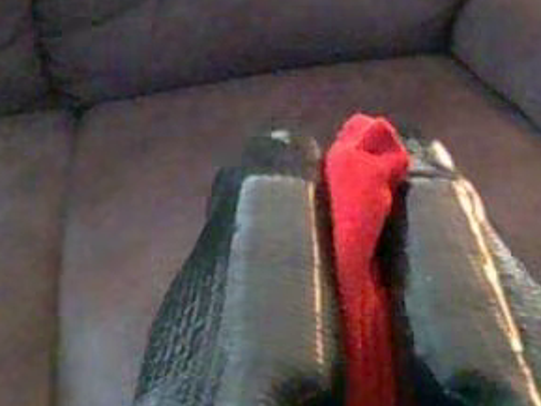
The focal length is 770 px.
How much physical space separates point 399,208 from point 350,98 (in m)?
0.740

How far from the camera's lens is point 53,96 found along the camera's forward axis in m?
0.863

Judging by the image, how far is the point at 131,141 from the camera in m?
0.782

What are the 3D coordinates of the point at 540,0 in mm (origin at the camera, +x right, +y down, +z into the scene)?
(287, -215, 782)

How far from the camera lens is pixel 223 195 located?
7.6cm

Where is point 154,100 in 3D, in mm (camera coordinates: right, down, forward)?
(-130, -117, 847)

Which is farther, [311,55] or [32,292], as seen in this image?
[311,55]

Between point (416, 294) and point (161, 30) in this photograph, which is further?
point (161, 30)

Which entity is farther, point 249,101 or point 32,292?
point 249,101

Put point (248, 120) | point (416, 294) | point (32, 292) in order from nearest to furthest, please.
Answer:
point (416, 294)
point (32, 292)
point (248, 120)

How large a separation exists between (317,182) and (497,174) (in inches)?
24.55

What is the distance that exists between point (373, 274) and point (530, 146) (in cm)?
67.9

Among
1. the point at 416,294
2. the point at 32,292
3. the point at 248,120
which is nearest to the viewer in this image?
the point at 416,294

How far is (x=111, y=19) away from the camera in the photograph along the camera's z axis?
0.834 metres

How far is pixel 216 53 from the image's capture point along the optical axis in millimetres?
849

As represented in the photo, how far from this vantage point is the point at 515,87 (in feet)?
2.509

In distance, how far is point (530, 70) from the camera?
75.2 cm

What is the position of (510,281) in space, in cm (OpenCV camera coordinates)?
(2.0, 0.7, 6.5)

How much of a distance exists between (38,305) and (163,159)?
19.5 centimetres

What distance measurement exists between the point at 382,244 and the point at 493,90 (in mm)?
767

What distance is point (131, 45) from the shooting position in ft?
2.761

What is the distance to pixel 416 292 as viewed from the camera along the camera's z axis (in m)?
0.064

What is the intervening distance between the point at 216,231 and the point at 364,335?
16 millimetres
